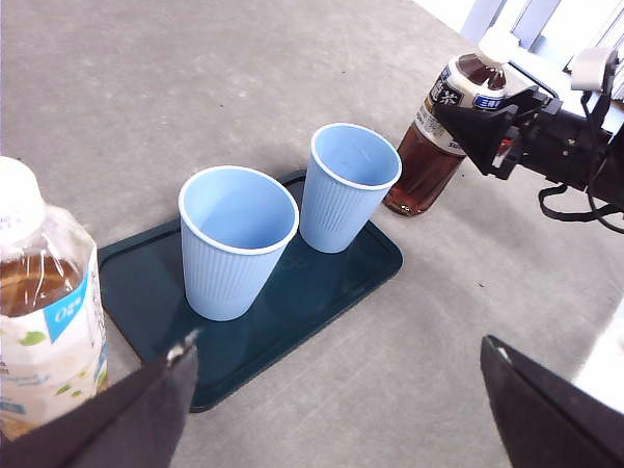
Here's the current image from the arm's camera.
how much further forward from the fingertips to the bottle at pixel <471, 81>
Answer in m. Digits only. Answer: 0.332
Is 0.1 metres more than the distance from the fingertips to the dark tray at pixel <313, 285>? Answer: nope
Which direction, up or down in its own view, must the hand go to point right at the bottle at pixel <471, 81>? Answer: up
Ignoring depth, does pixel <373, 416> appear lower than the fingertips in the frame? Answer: yep
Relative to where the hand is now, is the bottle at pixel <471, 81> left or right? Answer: right
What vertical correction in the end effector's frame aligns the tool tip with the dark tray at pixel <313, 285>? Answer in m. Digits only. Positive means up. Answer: -0.125
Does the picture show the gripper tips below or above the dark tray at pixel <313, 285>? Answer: below
